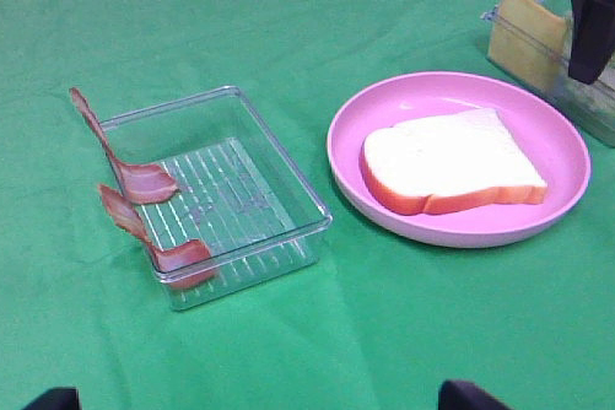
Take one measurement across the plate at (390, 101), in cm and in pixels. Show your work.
Physical size ≈ 20.6 cm
Opposite edges: (329, 159), (589, 159)
Apparent size = 589 − 329 = 260 px
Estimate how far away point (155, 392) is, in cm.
40.1
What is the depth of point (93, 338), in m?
0.431
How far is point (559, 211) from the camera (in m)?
0.452
